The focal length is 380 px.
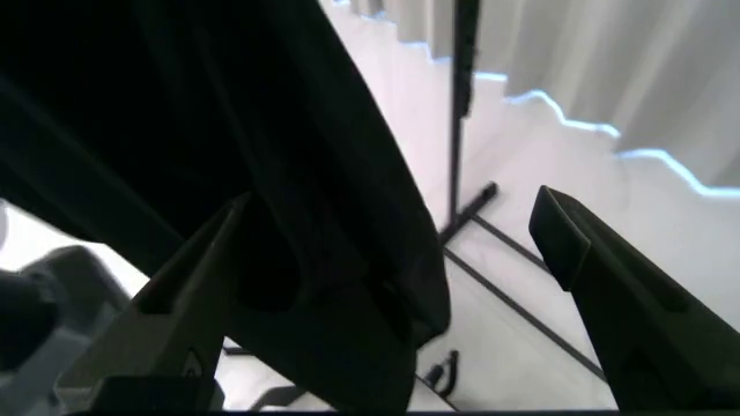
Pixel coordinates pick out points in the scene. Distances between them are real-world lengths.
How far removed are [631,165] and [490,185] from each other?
16.60 inches

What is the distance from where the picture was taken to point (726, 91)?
0.844 m

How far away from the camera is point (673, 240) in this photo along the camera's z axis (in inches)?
37.86

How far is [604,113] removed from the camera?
1.109 meters

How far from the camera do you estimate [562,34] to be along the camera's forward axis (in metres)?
1.053

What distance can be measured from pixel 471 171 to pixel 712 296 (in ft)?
2.214

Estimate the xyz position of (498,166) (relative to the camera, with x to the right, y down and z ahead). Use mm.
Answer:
(420, -126, 1177)

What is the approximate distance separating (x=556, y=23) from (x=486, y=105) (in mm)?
332

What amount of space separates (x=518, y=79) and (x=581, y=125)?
0.249 meters

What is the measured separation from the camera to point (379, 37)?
5.294ft

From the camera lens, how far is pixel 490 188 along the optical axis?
1.109 metres

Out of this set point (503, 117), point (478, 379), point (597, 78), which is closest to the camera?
point (478, 379)

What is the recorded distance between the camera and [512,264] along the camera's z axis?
1006 millimetres

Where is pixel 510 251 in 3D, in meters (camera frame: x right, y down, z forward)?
(0.399, 0.124, 1.027)

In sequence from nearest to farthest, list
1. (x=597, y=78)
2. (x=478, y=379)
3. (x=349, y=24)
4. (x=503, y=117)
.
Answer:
(x=478, y=379), (x=597, y=78), (x=503, y=117), (x=349, y=24)

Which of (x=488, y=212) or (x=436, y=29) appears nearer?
(x=488, y=212)

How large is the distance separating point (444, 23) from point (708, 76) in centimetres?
79.6

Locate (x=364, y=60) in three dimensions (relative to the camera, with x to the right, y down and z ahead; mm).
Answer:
(-6, -609, 1553)

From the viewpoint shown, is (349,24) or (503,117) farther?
(349,24)

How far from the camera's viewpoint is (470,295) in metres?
0.982

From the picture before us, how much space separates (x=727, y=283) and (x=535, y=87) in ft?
2.470

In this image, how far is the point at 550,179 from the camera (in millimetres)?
1119
